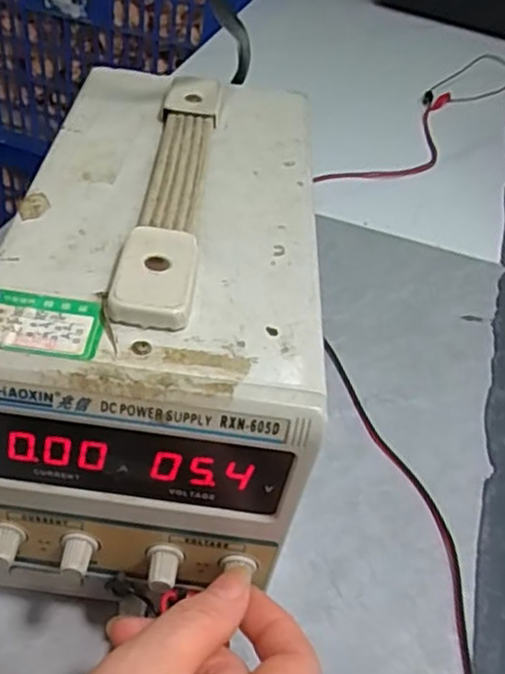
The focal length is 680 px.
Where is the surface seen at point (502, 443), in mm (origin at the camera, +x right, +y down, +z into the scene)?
(156, 68, 439)

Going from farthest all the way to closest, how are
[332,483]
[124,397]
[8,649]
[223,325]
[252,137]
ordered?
1. [332,483]
2. [252,137]
3. [8,649]
4. [223,325]
5. [124,397]

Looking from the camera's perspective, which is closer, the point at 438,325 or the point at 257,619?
the point at 257,619

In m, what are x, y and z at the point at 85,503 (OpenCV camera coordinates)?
(-0.063, 0.063, 0.247)

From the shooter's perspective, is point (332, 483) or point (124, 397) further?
point (332, 483)

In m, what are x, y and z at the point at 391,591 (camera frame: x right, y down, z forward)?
(0.071, 0.131, 0.344)

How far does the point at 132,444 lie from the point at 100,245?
0.085 meters

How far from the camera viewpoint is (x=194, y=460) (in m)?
0.232

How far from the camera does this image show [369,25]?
1025mm

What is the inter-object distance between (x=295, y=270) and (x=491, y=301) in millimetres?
330

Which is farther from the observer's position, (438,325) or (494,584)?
(438,325)

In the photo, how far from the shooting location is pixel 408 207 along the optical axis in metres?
0.645

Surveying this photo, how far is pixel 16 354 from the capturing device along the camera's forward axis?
0.214m

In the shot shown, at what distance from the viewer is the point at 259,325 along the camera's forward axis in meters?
0.245

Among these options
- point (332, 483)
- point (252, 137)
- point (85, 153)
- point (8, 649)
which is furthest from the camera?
point (332, 483)

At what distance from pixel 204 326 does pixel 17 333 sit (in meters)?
0.064

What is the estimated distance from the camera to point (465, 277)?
0.580 meters

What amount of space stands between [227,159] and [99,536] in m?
0.186

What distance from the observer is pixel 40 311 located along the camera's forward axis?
0.231m

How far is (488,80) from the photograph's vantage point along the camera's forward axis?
886mm

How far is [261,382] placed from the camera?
22.4 centimetres

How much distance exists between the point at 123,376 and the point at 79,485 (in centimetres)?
5.5

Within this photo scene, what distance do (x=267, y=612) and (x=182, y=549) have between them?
0.135 feet
